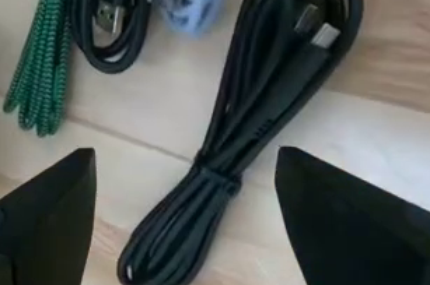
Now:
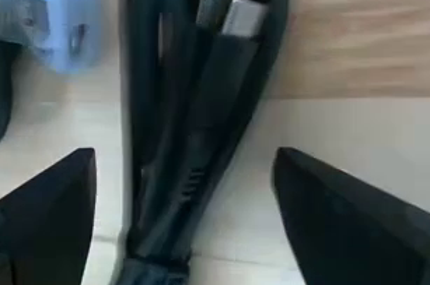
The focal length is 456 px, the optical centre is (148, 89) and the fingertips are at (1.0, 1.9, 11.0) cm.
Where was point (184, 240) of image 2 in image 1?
[244, 166]
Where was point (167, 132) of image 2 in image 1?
[258, 91]
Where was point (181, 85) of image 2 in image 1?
[273, 64]
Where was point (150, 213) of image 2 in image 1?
[224, 142]
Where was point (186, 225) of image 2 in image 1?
[250, 157]
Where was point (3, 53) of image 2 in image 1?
[145, 10]
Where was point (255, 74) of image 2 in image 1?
[322, 72]
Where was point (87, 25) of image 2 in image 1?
[211, 5]
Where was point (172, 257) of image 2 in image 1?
[232, 174]
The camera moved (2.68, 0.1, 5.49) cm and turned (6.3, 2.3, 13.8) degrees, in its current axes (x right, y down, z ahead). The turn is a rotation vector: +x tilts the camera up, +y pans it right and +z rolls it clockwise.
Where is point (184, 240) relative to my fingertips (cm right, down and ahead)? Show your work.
In image 1: (244, 166)
Lens distortion: small
Corrected for the turn = (244, 166) rotated by (-6.3, -2.3, -13.8) degrees = (249, 194)
Disparity in x = 249 - 184 = 65 px
Pixels from centre = 249 - 148 = 101 px
Depth = (focal length · move right - pixels from centre · move ahead) / disparity = (456 · 2.68 - 101 · 5.49) / 65 = (1222.08 - 554.49) / 65 = 667.59 / 65 = 10.3 cm
Right of the camera = (x - centre x) · depth / focal length = (184 - 148) · 10.3 / 456 = 0.8 cm
Down from the camera = (y - centre y) · depth / focal length = (240 - 89) · 10.3 / 456 = 3.4 cm
From the fingertips = (right, down, depth) - fingertips = (0.8, 3.4, 10.3) - (1.0, 1.9, 11.0) = (-0.2, 1.5, -0.7) cm
Between the fingers? maybe
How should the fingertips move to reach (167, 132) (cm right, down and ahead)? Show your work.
In image 1: (258, 91)
Lens distortion: small
Corrected for the turn = (258, 91) rotated by (-6.3, -2.3, -13.8) degrees = (243, 117)
Disparity in x = 243 - 167 = 76 px
Pixels from centre = 243 - 148 = 95 px
Depth = (focal length · move right - pixels from centre · move ahead) / disparity = (456 · 2.68 - 95 · 5.49) / 76 = (1222.08 - 521.55) / 76 = 700.53 / 76 = 9.2 cm
Right of the camera = (x - centre x) · depth / focal length = (167 - 148) · 9.2 / 456 = 0.4 cm
Down from the camera = (y - centre y) · depth / focal length = (132 - 89) · 9.2 / 456 = 0.9 cm
From the fingertips = (right, down, depth) - fingertips = (0.4, 0.9, 9.2) - (1.0, 1.9, 11.0) = (-0.6, -1.0, -1.8) cm
Between the fingers? maybe
